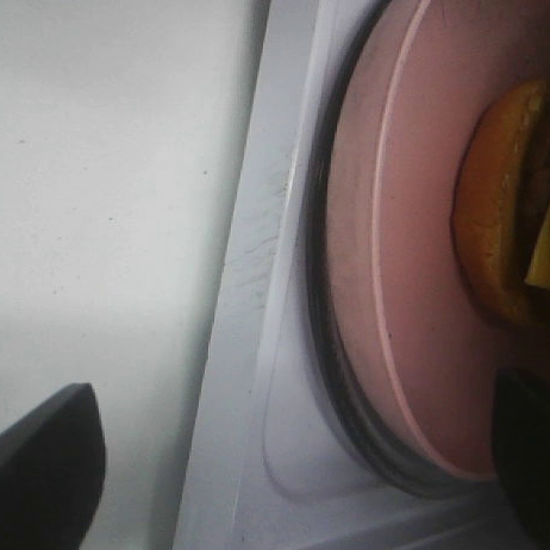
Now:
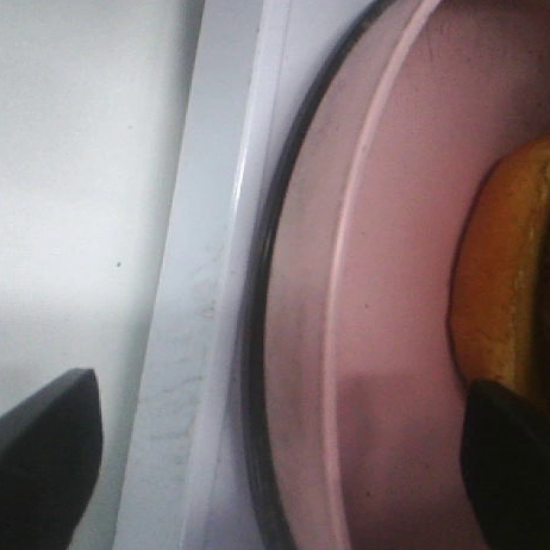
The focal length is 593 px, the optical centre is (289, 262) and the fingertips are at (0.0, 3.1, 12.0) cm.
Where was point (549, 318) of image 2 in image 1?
[527, 209]
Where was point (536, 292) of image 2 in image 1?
[518, 191]
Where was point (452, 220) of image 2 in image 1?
[457, 145]
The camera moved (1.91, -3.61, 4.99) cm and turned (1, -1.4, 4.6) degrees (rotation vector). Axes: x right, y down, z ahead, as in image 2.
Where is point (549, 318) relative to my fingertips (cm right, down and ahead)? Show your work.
In image 1: (527, 209)
Lens distortion: small
With the camera's turn undone = (527, 209) rotated by (-1, 1.4, -4.6) degrees = (539, 199)
Shift in y = 199 - 318 = -119 px
Pixels from centre = 199 - 262 = -63 px
Depth = (focal length * move down - pixels from centre * move ahead) / shift = (593 * (-3.61) - (-63) * 4.99) / (-119) = (-2140.73 - (-314.37)) / (-119) = -1826.36 / (-119) = 15.3 cm
Right of the camera = (x - centre x) * depth / focal length = (549 - 289) * 15.3 / 593 = 6.7 cm
Down from the camera = (y - centre y) * depth / focal length = (318 - 262) * 15.3 / 593 = 1.4 cm
From the fingertips = (right, down, depth) - fingertips = (6.7, 1.4, 15.3) - (0.0, 3.1, 12.0) = (6.7, -1.7, 3.3) cm
Is that point where the fingertips would close? no
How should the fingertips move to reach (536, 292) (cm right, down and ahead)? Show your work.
In image 1: (518, 191)
Lens distortion: small
With the camera's turn undone = (518, 191) rotated by (-1, 1.4, -4.6) degrees = (528, 182)
Shift in y = 182 - 292 = -110 px
Pixels from centre = 182 - 262 = -80 px
Depth = (focal length * move down - pixels from centre * move ahead) / shift = (593 * (-3.61) - (-80) * 4.99) / (-110) = (-2140.73 - (-399.2)) / (-110) = -1741.53 / (-110) = 15.8 cm
Right of the camera = (x - centre x) * depth / focal length = (536 - 289) * 15.8 / 593 = 6.6 cm
Down from the camera = (y - centre y) * depth / focal length = (292 - 262) * 15.8 / 593 = 0.8 cm
From the fingertips = (right, down, depth) - fingertips = (6.6, 0.8, 15.8) - (0.0, 3.1, 12.0) = (6.6, -2.3, 3.8) cm
Is that point where the fingertips would close? no
